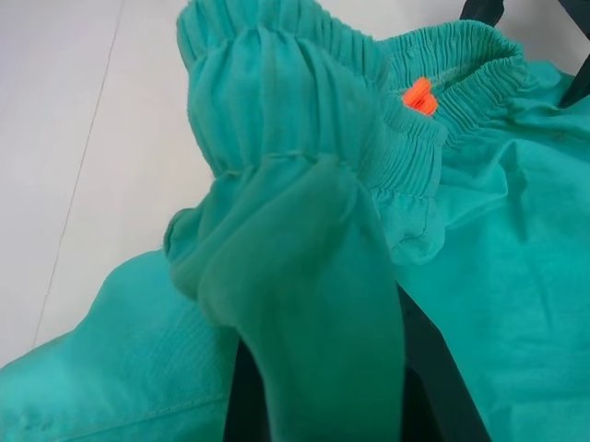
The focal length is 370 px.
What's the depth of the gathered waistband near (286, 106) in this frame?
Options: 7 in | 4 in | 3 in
3 in
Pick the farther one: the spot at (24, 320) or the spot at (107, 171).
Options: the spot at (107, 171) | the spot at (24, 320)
the spot at (107, 171)
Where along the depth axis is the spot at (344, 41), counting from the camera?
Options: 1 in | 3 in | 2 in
3 in
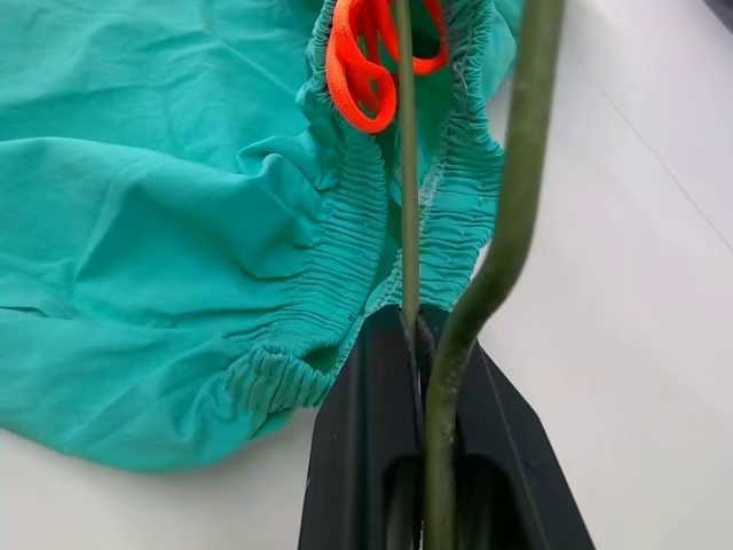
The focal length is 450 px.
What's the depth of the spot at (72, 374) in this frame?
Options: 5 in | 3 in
5 in
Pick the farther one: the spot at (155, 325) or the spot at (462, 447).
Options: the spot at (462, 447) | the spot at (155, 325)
the spot at (155, 325)
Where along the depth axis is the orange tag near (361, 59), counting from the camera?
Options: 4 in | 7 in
4 in
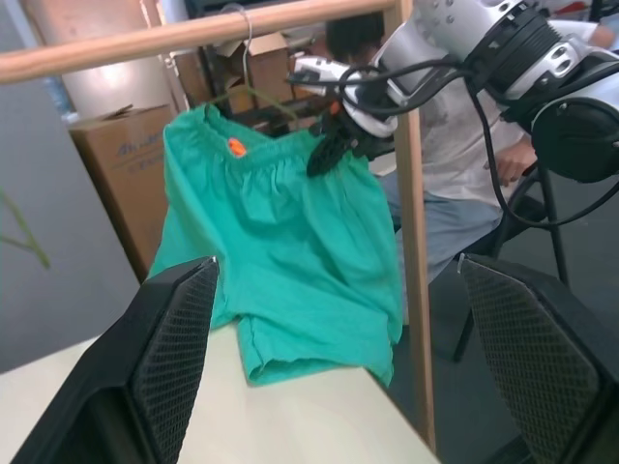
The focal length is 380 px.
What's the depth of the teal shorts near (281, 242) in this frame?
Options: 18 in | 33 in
18 in
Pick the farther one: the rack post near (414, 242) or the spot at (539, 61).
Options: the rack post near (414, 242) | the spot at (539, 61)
the rack post near (414, 242)
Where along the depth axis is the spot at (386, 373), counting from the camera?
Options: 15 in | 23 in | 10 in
15 in
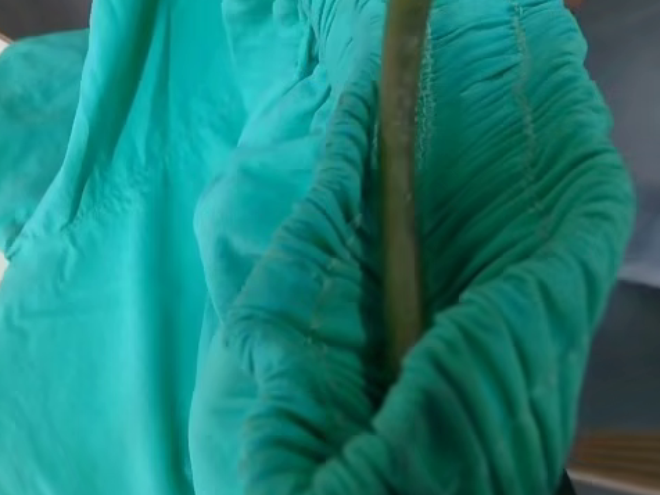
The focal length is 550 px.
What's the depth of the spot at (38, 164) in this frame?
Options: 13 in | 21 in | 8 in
8 in
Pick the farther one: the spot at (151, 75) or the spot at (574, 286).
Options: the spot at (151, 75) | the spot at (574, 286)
the spot at (151, 75)
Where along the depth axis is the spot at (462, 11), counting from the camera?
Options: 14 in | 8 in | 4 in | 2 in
4 in
